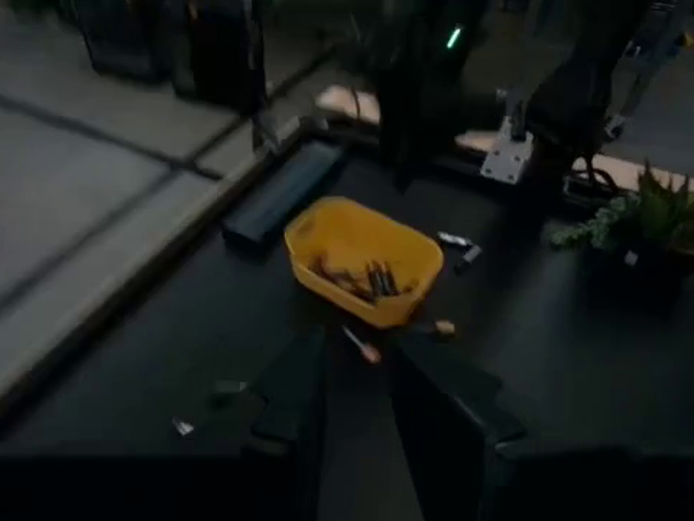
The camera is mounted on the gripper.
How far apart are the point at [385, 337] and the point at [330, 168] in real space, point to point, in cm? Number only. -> 28.5
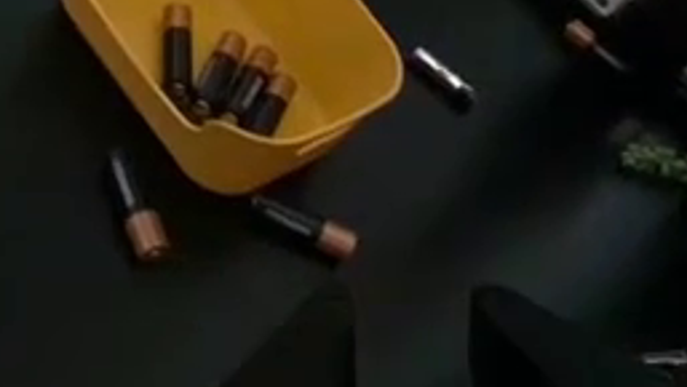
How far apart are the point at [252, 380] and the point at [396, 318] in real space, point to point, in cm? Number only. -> 31.6
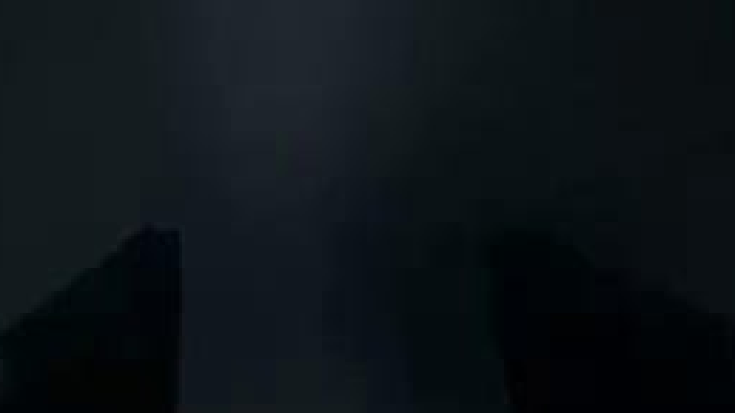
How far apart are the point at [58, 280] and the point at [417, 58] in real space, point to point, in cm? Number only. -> 10.2
